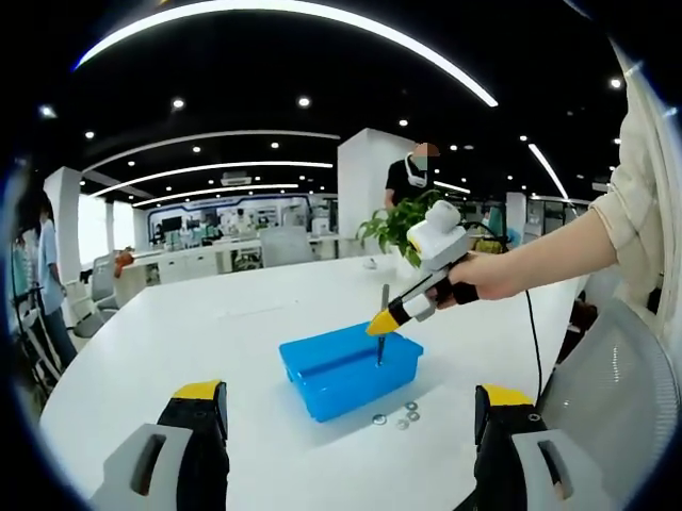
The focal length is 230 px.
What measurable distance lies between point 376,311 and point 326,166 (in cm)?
492.7

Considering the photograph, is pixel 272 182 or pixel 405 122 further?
pixel 272 182

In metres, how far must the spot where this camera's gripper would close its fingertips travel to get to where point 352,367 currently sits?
0.224

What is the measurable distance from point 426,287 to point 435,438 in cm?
17.8

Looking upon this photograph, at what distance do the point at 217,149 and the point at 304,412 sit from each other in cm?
464.3

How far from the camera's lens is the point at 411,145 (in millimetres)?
2996

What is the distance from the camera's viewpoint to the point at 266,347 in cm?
38.1

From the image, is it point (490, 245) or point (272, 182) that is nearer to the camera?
point (490, 245)

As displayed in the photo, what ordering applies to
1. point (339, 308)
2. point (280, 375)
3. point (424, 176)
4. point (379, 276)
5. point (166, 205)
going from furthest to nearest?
point (166, 205)
point (424, 176)
point (379, 276)
point (339, 308)
point (280, 375)

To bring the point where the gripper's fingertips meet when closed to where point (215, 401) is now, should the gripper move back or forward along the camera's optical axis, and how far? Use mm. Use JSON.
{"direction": "back", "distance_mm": 42}

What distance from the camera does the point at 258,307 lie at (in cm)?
57.8

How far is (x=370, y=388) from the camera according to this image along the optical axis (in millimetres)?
244

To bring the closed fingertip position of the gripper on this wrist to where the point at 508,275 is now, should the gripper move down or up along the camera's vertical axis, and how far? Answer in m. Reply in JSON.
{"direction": "up", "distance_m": 0.061}

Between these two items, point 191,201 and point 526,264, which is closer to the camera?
point 526,264

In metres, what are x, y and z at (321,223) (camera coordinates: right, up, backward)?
(-0.489, 0.822, -3.330)

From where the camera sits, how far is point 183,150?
2730 mm

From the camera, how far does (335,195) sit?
16.715ft

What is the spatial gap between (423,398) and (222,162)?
16.788ft

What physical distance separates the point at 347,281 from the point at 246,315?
15.99 inches

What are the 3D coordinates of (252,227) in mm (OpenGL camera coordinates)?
(-2293, 1127, -4634)

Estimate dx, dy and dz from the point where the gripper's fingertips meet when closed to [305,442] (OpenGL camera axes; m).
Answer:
(-0.055, -0.118, -0.073)

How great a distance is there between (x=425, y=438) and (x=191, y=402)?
227mm

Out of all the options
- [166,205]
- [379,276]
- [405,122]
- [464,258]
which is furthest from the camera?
[166,205]

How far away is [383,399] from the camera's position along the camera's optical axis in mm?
257

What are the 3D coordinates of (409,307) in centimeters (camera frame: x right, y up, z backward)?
(6.8, -3.6, -26.5)

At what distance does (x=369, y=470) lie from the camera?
0.510 ft

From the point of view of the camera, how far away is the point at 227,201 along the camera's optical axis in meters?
4.363
